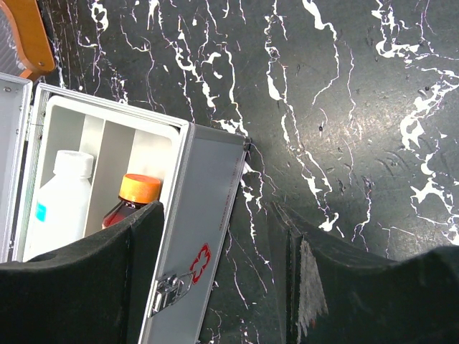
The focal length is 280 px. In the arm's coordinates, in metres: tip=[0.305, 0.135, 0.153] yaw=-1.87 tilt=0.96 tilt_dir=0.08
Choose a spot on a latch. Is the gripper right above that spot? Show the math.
Latch: at (173, 287)
Where the gripper would land: (283, 189)
Gap right in the image ~ -0.073 m
Gap up in the image ~ -0.079 m
Image right, in the arm's axes = (cos(yaw), sin(yaw)) = (cos(-1.87), sin(-1.87)) = (-0.295, -0.956)
Image up, in the arm's axes = (-sin(yaw), cos(yaw)) = (0.956, -0.295)
Move = gap right * image right + gap up * image up = -0.073 * (-0.295, -0.956) + (-0.079) * (0.956, -0.295) = (-0.054, 0.093) m
Goal = tip + move = (0.305, 0.135) + (-0.054, 0.093) = (0.251, 0.228) m
Length of the move = sqrt((-0.054)**2 + 0.093**2) = 0.108 m
Lined up (within 0.02 m)? 0.108 >= 0.02, so no
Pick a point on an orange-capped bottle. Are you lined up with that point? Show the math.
Orange-capped bottle: at (139, 190)
Where the gripper would land: (283, 189)
Gap right in the image ~ -0.078 m
Gap up in the image ~ 0.004 m
Image right, in the arm's axes = (cos(yaw), sin(yaw)) = (cos(-1.87), sin(-1.87)) = (-0.295, -0.956)
Image up, in the arm's axes = (-sin(yaw), cos(yaw)) = (0.956, -0.295)
Move = gap right * image right + gap up * image up = -0.078 * (-0.295, -0.956) + 0.004 * (0.956, -0.295) = (0.027, 0.073) m
Goal = tip + move = (0.305, 0.135) + (0.027, 0.073) = (0.332, 0.208) m
Length of the move = sqrt(0.027**2 + 0.073**2) = 0.078 m
Lined up (within 0.02 m)? 0.078 >= 0.02, so no
